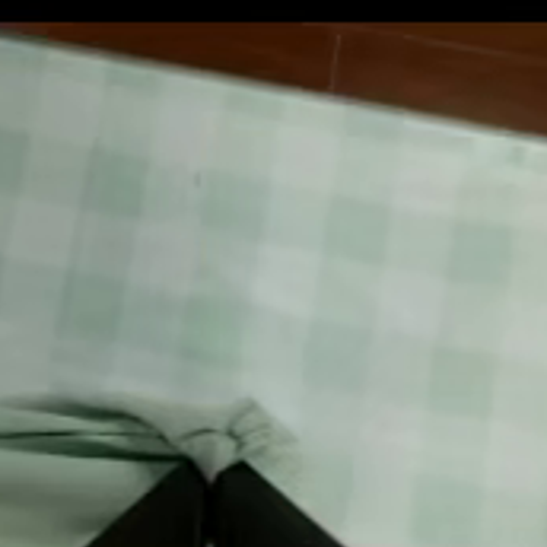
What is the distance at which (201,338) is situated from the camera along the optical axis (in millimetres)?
459

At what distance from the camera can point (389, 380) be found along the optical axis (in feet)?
1.534

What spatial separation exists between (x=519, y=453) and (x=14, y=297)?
1.094 ft

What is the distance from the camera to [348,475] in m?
0.450

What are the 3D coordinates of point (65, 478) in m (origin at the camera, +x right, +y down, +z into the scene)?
(-0.123, 0.121, 0.414)

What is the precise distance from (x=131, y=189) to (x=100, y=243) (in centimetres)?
4.2

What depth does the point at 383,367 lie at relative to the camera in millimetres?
469

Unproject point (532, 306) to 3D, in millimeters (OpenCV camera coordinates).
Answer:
(167, 22, 490)

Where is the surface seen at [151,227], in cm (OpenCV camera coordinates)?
(-7.9, -3.0, 47.1)

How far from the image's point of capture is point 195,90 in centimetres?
49.3

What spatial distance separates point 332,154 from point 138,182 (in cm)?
13.0

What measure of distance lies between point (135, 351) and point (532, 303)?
0.258 m

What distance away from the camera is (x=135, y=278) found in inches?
18.20

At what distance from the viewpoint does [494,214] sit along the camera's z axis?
1.643ft

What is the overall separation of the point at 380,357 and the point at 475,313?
69mm

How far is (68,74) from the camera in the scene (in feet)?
1.587

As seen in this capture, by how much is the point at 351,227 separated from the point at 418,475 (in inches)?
6.44

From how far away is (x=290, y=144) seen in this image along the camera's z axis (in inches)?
19.45
